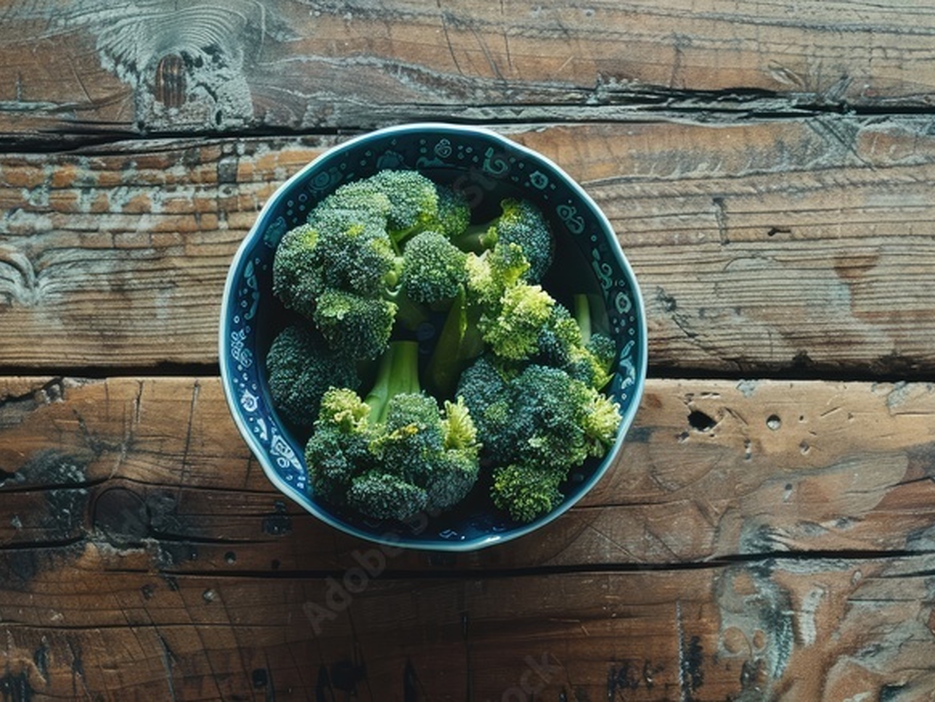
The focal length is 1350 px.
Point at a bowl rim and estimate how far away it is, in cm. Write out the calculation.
Pixel: (259, 447)
Opposite edges: (224, 293), (641, 392)
Apparent span = sqrt((641 - 224)^2 + (392 - 293)^2) = 429 px
True span: about 15.7 cm
Distance from the camera = focal length * true span / apparent span = 1350 * 15.7 / 429 = 49.4 cm
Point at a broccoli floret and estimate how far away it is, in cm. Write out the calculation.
Pixel: (373, 259)
Opposite edges: (296, 310), (460, 199)
Apparent span = sqrt((460 - 296)^2 + (310 - 199)^2) = 198 px
True span: about 7.2 cm
Distance from the camera = focal length * true span / apparent span = 1350 * 7.2 / 198 = 49.1 cm
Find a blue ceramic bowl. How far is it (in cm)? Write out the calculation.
Pixel: (484, 188)
Opposite edges: (246, 439), (587, 195)
Apparent span = sqrt((587 - 246)^2 + (439 - 195)^2) = 419 px
True span: about 15.8 cm
Distance from the camera = focal length * true span / apparent span = 1350 * 15.8 / 419 = 50.9 cm
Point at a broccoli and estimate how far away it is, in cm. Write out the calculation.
Pixel: (392, 445)
Opposite edges: (306, 447), (479, 444)
Apparent span = sqrt((479 - 306)^2 + (447 - 444)^2) = 173 px
True span: about 6.2 cm
Distance from the camera = focal length * true span / apparent span = 1350 * 6.2 / 173 = 48.4 cm
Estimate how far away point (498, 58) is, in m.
0.583
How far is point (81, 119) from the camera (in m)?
0.585
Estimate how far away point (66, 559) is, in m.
0.580
